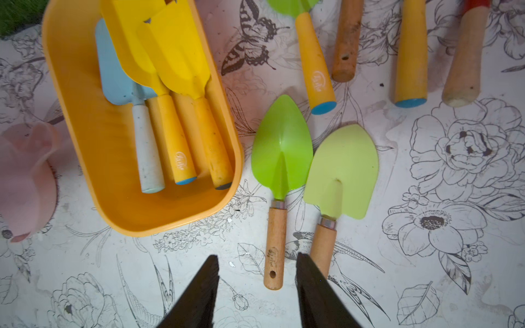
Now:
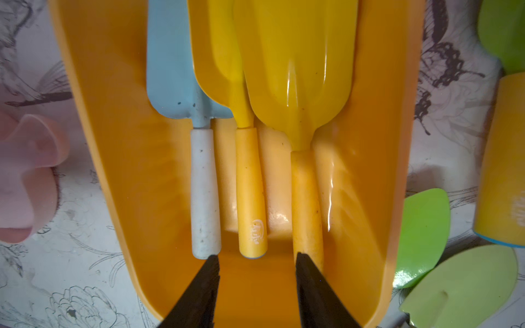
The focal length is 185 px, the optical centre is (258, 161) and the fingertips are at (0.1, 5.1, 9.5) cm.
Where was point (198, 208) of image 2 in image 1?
[140, 154]
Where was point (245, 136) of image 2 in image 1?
[162, 99]
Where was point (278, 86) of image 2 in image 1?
[177, 67]
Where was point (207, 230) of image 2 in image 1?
[148, 168]
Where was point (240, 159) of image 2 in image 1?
[162, 115]
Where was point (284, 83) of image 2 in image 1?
[179, 64]
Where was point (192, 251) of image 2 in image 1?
[141, 187]
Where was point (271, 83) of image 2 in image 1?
[172, 67]
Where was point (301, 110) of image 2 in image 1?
[194, 77]
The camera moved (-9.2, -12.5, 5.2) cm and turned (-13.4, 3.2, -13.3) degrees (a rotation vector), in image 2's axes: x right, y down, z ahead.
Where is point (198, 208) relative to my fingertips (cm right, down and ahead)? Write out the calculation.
Match in image 1: (140, 154)
Lens distortion: small
Corrected for the turn = (140, 154) rotated by (13.4, -3.2, 13.3) degrees = (128, 77)
Disparity in y = 77 − 208 = -131 px
Pixels from centre = 77 − 161 = -84 px
Depth = (focal length × move down − pixels from centre × move ahead) ÷ disparity = (185 × (-12.5) − (-84) × 5.2) ÷ (-131) = (-2312.5 − (-436.8)) ÷ (-131) = -1875.7 ÷ (-131) = 14.3 cm
Right of the camera ≈ -4.6 cm
Down from the camera ≈ 3.4 cm
From the fingertips = (right, down, depth) − fingertips = (-4.6, 3.4, 14.3) − (0.1, 5.1, 9.5) = (-4.7, -1.7, 4.8) cm
Between the fingers? no
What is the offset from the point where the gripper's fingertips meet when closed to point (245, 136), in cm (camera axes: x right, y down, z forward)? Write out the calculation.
Match in image 1: (162, 99)
Lens distortion: small
Corrected for the turn = (162, 99) rotated by (13.4, -3.2, 13.3) degrees = (160, 16)
Disparity in y = 16 − 136 = -120 px
Pixels from centre = 16 − 161 = -145 px
Depth = (focal length × move down − pixels from centre × move ahead) ÷ disparity = (185 × (-12.5) − (-145) × 5.2) ÷ (-120) = (-2312.5 − (-754)) ÷ (-120) = -1558.5 ÷ (-120) = 13.0 cm
Right of the camera ≈ -0.9 cm
Down from the camera ≈ -1.6 cm
From the fingertips = (right, down, depth) − fingertips = (-0.9, -1.6, 13.0) − (0.1, 5.1, 9.5) = (-1.0, -6.7, 3.5) cm
Between the fingers? no
